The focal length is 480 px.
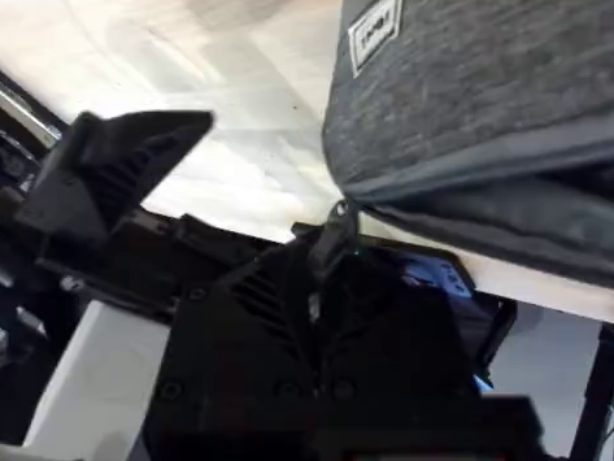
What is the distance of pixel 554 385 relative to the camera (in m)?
1.668

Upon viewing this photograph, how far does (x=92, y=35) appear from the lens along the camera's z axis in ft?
1.241

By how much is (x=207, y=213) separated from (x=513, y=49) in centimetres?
59.7

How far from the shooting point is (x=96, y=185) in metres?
0.211

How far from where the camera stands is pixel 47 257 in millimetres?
234

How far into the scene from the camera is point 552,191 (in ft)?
0.478

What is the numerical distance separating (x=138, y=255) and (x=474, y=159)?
0.205m

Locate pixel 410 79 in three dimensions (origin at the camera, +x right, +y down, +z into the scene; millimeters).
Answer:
(32, -47, 146)

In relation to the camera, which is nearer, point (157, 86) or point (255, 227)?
point (157, 86)

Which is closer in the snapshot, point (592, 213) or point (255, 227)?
point (592, 213)

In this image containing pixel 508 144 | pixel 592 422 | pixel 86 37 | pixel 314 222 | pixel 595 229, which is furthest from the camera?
pixel 592 422

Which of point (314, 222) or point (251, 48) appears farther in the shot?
point (314, 222)

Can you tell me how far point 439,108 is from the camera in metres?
0.135

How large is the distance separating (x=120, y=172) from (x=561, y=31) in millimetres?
177

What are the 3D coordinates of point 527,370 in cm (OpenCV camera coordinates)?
(82.6, 52.6, 177.4)

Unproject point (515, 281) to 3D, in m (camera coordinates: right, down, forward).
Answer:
(0.173, 0.042, 0.393)

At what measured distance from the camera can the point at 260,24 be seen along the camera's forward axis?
26.8 cm

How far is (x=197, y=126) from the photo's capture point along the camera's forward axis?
0.204m

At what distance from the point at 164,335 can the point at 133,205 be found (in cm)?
9.6

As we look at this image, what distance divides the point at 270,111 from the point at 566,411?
1.683 m

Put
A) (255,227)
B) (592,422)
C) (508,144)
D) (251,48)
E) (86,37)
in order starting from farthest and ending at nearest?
(592,422)
(255,227)
(86,37)
(251,48)
(508,144)

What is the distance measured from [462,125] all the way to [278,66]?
0.193 m

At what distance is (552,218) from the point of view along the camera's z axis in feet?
0.475
